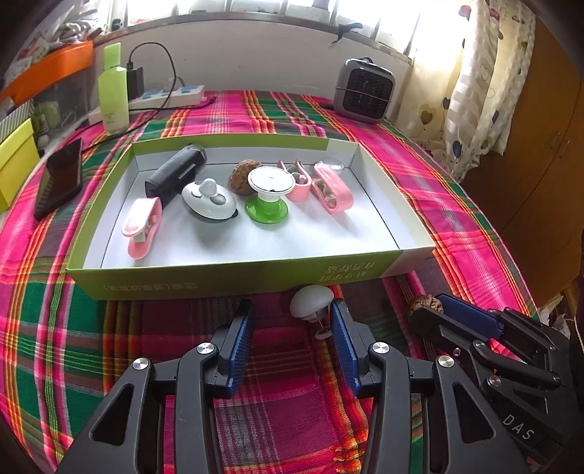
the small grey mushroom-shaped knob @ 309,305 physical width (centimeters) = 1.9
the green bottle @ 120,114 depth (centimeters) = 22.3
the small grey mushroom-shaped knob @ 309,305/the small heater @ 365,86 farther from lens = small heater
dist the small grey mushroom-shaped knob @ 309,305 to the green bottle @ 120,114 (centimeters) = 37.5
